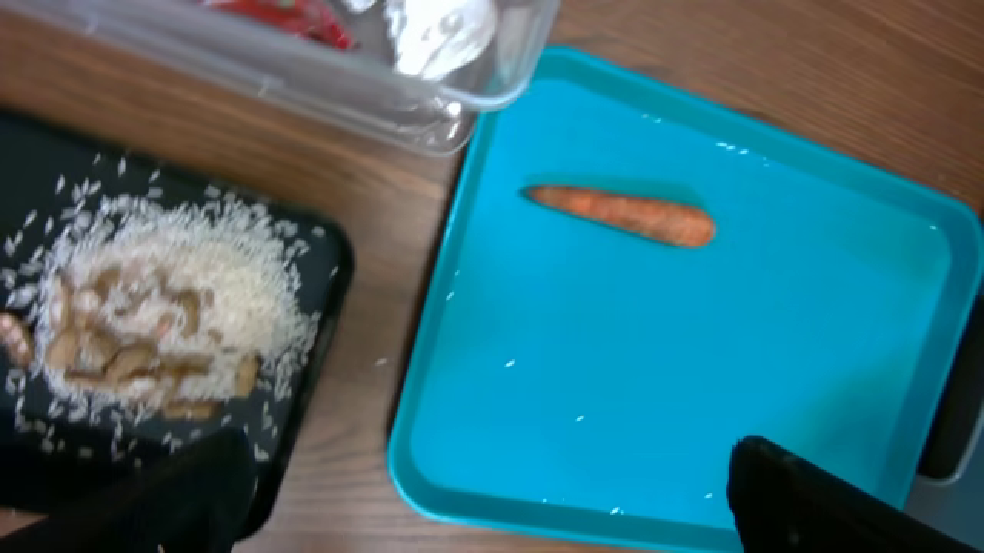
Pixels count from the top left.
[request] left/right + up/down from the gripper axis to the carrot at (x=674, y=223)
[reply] 11.3 centimeters to the right, 3.4 centimeters down
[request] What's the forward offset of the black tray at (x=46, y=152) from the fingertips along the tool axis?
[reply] approx. 18.4 centimeters
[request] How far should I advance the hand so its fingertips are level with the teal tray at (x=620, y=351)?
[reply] approx. 21.3 centimeters
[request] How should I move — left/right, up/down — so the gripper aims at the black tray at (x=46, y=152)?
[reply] 22.7 centimeters to the left, 1.9 centimeters up
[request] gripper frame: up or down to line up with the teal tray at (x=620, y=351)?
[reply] down
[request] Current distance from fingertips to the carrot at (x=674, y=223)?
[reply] approx. 25.2 centimeters
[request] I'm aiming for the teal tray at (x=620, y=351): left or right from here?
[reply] right
